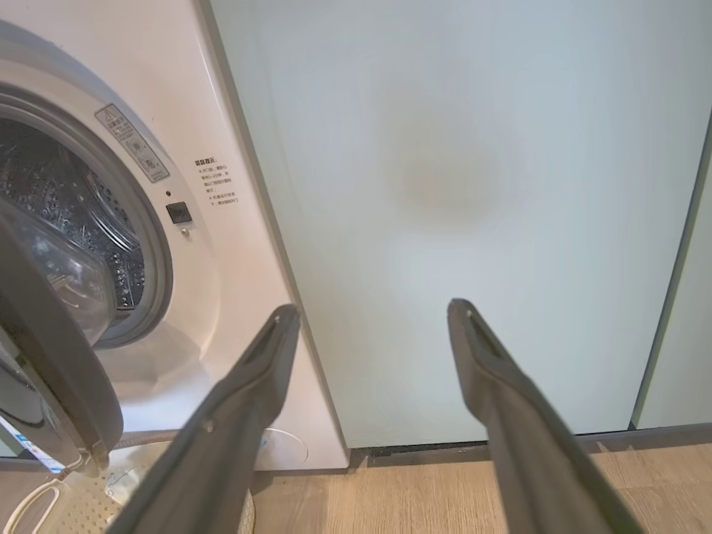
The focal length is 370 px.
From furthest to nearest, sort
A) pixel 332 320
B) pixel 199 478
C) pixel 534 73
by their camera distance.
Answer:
pixel 332 320
pixel 534 73
pixel 199 478

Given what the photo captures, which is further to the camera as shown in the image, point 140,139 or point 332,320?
point 332,320

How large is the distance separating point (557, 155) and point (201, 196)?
343 mm

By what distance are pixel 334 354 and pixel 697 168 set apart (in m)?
0.429

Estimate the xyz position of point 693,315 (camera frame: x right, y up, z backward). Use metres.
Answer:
(0.390, -0.056, -0.388)

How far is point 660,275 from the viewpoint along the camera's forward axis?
36.9 centimetres

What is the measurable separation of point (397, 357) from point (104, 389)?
298 millimetres

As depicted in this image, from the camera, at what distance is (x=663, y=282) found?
373mm

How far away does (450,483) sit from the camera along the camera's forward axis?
0.554 meters

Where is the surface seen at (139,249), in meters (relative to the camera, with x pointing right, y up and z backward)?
(-0.254, 0.020, -0.435)

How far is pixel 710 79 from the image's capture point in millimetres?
277

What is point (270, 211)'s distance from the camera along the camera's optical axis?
37.5cm

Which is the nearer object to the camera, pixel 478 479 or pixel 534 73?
pixel 534 73

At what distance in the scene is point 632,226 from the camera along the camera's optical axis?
0.346m

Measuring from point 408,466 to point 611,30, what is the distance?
0.624 meters

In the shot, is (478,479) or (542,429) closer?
(542,429)

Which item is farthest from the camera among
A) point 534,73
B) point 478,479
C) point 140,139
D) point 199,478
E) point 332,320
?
point 478,479

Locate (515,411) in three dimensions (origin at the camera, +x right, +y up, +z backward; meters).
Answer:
(0.031, -0.028, -0.068)

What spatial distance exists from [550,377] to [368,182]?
0.343 m

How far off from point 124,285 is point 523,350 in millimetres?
504

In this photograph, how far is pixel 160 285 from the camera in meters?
0.451

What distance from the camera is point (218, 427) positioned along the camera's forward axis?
0.231ft

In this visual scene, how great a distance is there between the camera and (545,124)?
307 millimetres
